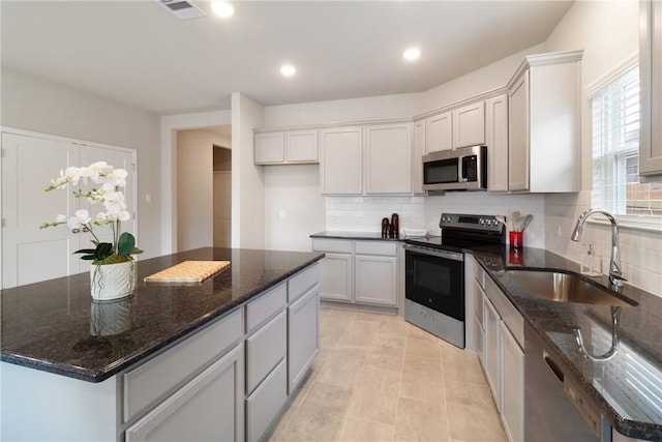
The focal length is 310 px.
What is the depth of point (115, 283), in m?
1.282
